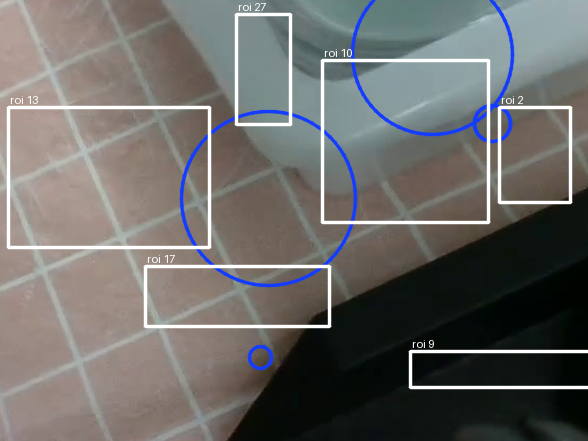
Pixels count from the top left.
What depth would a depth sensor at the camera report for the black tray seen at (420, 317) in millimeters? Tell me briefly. Close to 387 millimetres.
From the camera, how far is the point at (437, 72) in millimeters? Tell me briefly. Depth: 296 millimetres.
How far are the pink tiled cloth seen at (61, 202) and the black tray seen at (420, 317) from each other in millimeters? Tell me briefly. About 171 millimetres.
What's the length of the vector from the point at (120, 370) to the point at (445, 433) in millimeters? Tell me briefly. Straight line: 138 millimetres.
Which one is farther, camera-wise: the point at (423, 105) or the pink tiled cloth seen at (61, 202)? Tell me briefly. The pink tiled cloth seen at (61, 202), by depth.
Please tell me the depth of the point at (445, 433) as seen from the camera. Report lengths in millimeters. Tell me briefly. Estimated at 400 millimetres.
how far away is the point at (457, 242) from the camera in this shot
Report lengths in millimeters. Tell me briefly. Looks like 426 millimetres.
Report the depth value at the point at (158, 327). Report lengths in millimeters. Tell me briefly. About 417 millimetres from the camera.
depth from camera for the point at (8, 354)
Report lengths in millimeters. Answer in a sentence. Its depth is about 414 millimetres.
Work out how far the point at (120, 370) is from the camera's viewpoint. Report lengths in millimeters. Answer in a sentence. That's 411 millimetres.
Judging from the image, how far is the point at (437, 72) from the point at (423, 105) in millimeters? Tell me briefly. roughly 11 millimetres
